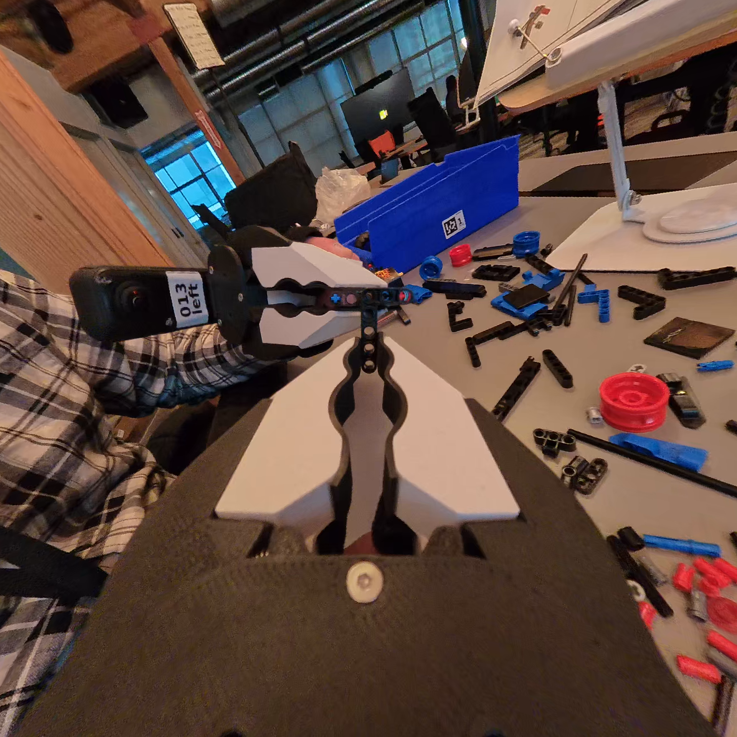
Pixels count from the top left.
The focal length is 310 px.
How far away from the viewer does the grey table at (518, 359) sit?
26.4 cm
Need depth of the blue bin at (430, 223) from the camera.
49.1 cm
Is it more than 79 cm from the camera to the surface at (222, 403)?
no
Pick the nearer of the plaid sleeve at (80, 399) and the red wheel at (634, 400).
the red wheel
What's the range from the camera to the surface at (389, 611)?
4.6 cm
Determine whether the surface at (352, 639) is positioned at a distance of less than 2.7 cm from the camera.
no
